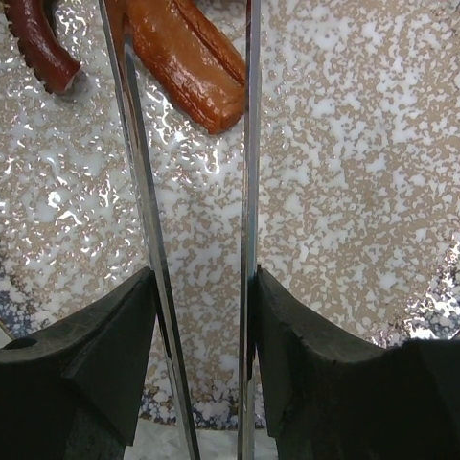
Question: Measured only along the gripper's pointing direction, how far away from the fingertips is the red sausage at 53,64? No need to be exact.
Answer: about 65 millimeters

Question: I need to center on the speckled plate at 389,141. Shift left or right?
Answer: right

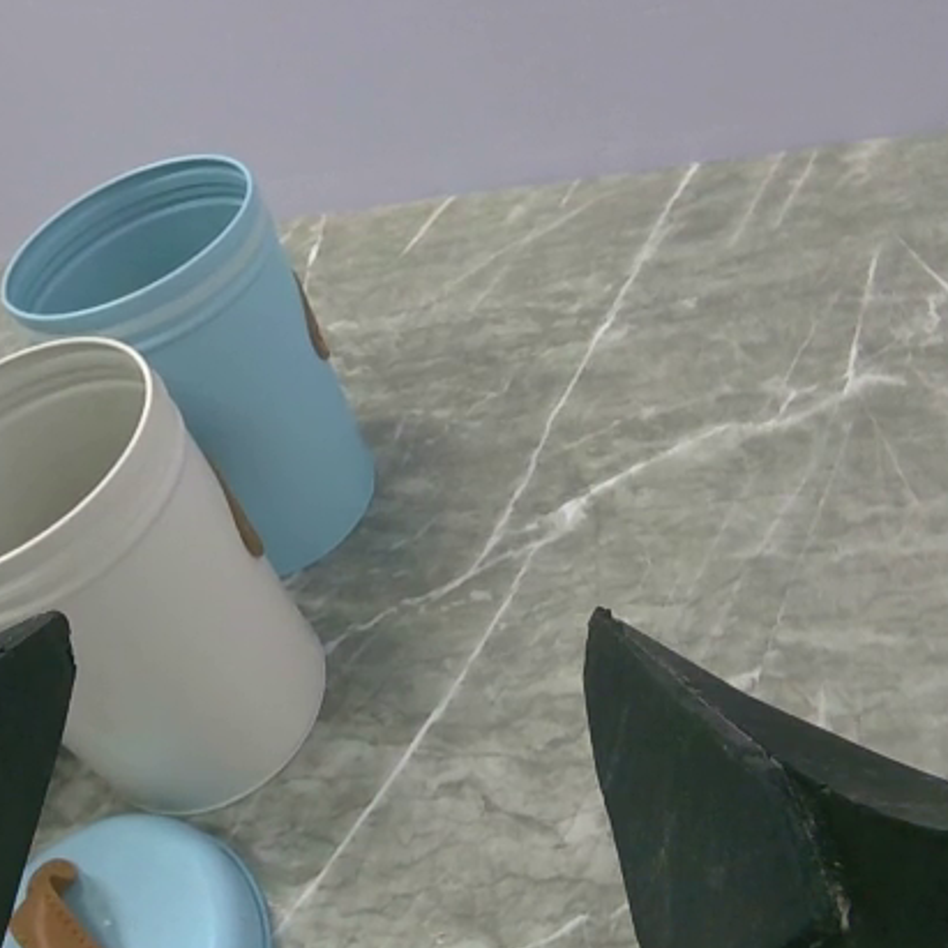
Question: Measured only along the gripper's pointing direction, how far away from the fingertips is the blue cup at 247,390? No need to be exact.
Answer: about 186 millimeters

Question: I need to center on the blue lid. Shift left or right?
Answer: left

